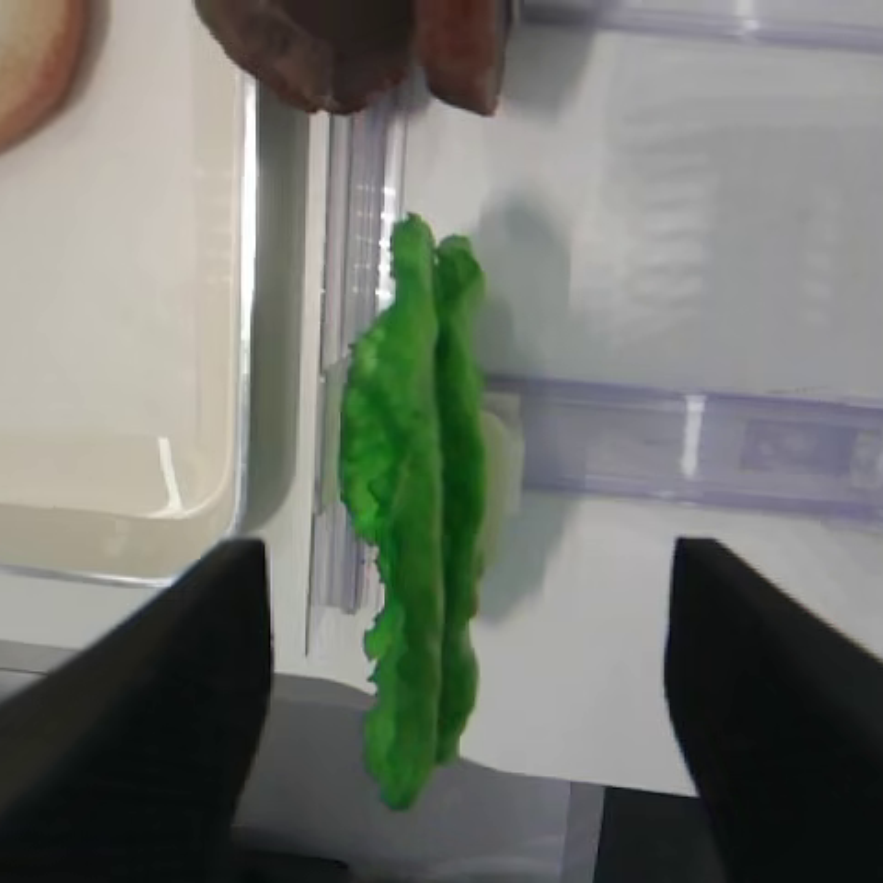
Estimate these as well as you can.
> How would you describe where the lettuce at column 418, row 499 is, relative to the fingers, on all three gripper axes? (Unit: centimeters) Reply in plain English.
0.8 cm to the left, 0.3 cm up and 2.4 cm forward in the gripper frame.
